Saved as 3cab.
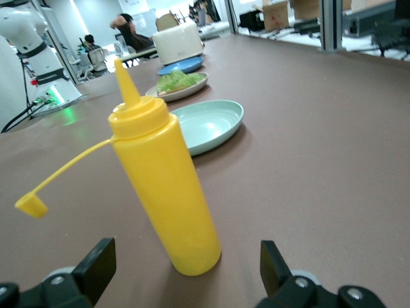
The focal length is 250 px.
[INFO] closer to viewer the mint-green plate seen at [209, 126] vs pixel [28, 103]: The mint-green plate seen at [209, 126].
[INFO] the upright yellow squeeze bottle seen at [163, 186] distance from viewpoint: 0.163 metres.
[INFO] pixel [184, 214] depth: 0.177 metres.
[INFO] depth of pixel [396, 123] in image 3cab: 0.319 metres.
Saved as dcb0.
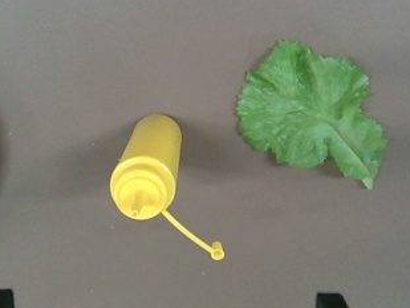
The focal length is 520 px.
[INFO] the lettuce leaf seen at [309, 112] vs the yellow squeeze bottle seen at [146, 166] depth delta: 0.121 metres.
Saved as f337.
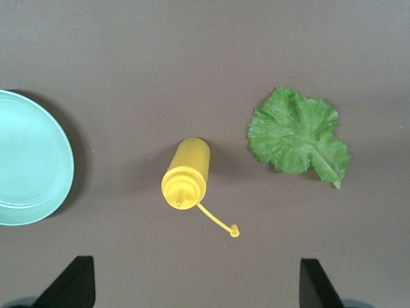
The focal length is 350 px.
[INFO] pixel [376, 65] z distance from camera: 0.457 metres.
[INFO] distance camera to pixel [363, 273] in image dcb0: 0.556 metres.
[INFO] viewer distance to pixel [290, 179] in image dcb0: 0.520 metres.
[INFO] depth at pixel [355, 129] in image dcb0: 0.499 metres.
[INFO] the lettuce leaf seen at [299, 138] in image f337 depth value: 0.485 metres.
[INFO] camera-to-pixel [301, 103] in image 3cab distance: 0.454 metres.
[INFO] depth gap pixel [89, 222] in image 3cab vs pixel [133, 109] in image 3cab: 0.174 metres.
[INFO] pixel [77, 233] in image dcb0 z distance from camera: 0.536 metres.
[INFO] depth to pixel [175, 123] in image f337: 0.495 metres.
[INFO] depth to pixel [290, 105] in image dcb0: 0.488 metres.
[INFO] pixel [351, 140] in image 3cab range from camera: 0.317 metres.
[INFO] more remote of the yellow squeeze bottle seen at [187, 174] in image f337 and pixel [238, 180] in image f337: Pixel [238, 180] in image f337.
